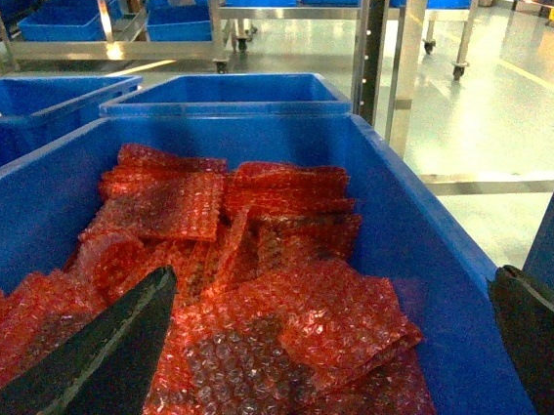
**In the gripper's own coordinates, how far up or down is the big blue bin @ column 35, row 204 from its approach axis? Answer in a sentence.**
The up/down offset of the big blue bin @ column 35, row 204 from the tool axis, in gripper coordinates, is 4.6 in down.

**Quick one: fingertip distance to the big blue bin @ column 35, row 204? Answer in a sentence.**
The Euclidean distance from the gripper fingertips to the big blue bin @ column 35, row 204 is 13.7 in.

